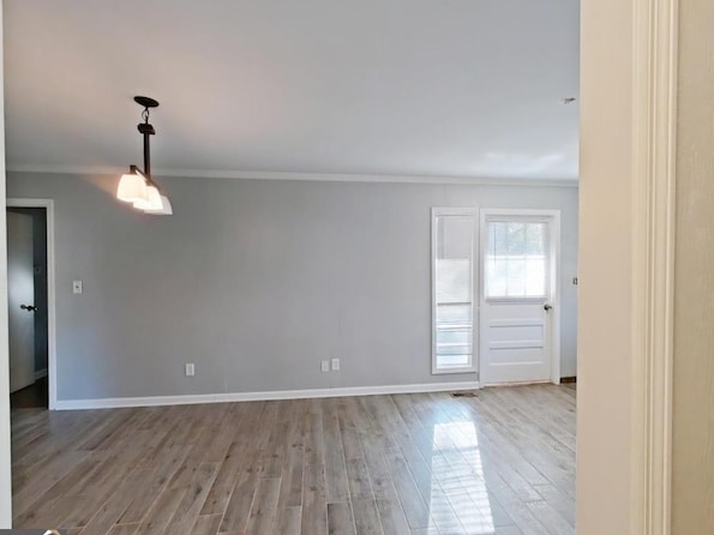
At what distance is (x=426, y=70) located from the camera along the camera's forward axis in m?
1.88

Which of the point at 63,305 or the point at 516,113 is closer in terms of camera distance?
the point at 516,113

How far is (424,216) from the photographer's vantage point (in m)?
4.23

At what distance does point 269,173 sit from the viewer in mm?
3986

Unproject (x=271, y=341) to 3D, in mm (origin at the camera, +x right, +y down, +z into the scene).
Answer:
(-949, 829, 4021)

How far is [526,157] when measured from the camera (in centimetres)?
346

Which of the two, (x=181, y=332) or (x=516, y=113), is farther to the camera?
(x=181, y=332)

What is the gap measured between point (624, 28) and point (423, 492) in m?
2.53

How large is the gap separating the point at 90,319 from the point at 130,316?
0.38 m

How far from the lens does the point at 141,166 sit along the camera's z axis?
3678 millimetres

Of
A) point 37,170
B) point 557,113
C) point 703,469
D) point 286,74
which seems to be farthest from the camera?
point 37,170

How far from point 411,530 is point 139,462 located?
212cm

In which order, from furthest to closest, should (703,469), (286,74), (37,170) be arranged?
(37,170), (286,74), (703,469)

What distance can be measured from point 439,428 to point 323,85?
292cm

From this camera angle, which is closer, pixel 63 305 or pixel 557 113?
pixel 557 113

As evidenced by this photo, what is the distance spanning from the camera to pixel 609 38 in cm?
54

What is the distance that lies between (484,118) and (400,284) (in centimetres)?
213

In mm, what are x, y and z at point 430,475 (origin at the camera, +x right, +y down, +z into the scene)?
(514, 1457, 2478)

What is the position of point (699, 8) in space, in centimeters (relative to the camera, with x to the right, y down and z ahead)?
(48, -36, 49)

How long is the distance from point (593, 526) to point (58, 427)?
14.3 feet

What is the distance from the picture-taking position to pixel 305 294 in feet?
13.4

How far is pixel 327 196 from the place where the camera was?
4093mm

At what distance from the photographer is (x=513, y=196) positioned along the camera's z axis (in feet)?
14.4
